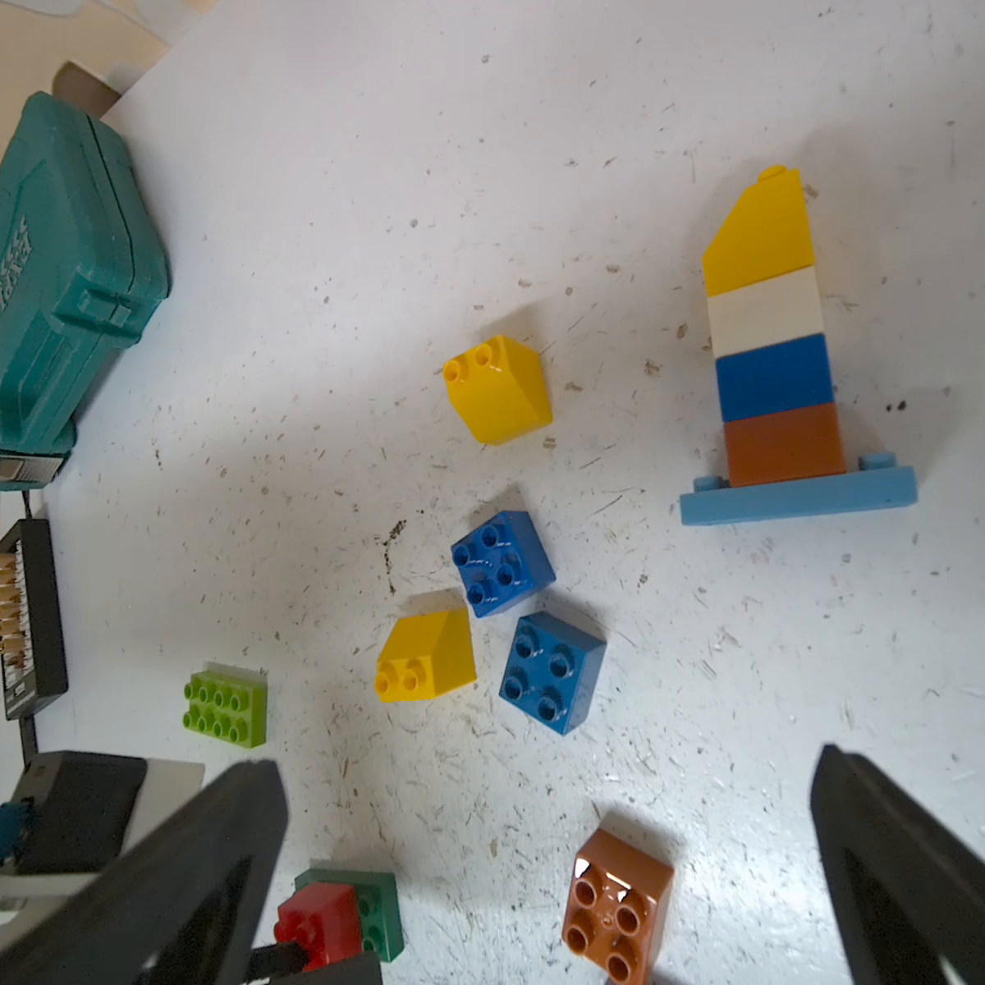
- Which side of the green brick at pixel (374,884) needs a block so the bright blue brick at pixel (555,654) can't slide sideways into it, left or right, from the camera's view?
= right
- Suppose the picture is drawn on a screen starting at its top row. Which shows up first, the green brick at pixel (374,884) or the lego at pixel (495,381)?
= the lego
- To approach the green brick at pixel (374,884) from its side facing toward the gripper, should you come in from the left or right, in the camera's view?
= right
